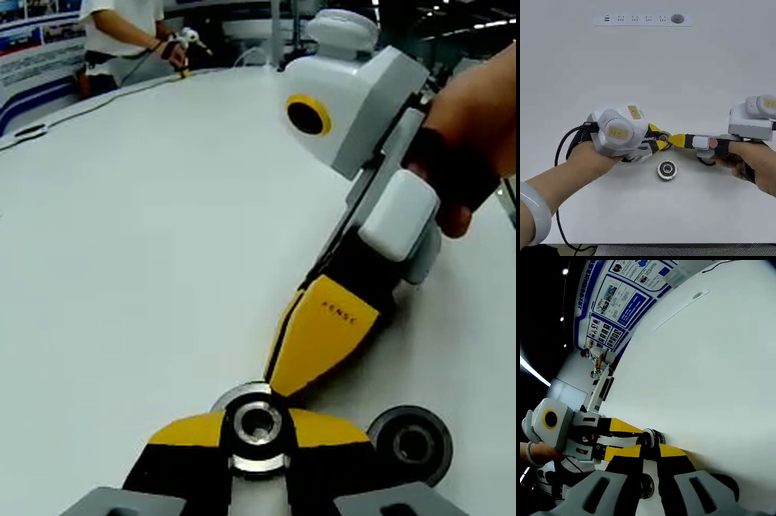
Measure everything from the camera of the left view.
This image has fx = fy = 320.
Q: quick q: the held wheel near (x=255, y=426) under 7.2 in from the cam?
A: yes
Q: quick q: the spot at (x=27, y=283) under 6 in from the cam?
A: no
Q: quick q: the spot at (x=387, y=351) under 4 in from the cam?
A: no
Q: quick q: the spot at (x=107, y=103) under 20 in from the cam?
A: no
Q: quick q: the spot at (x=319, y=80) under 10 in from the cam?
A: yes
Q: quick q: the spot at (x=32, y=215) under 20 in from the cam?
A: yes
